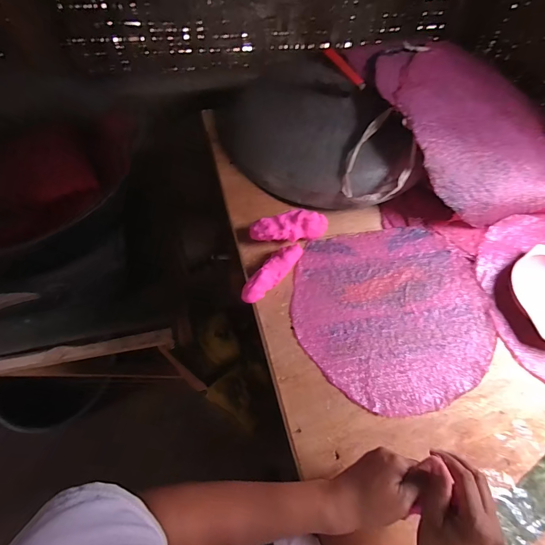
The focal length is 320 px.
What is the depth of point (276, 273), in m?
0.522
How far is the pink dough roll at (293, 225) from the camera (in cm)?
58.2
